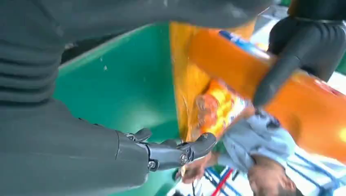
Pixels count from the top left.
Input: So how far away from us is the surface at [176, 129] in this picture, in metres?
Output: 0.502 m from the camera.
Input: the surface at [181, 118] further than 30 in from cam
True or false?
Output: false
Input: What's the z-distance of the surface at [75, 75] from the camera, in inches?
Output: 8.1 in from the camera.
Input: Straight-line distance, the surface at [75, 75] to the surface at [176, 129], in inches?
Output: About 13.4 in.
